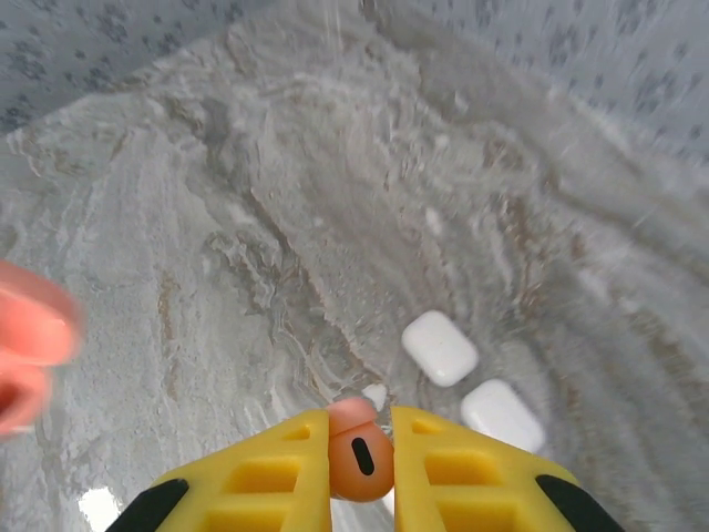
| estimated 3D distance, the earbud at (360,459) to the surface at (304,388) | 27.7 centimetres |
| estimated 3D distance, the surface at (283,324) to the surface at (243,265) | 7.4 centimetres |
| estimated 3D distance, the surface at (353,415) to the surface at (592,427) | 31.1 centimetres |
| estimated 3D distance, the surface at (486,90) to the surface at (226,279) | 38.1 centimetres |
| sensor-to-surface at (353,415) distance | 9.1 centimetres |
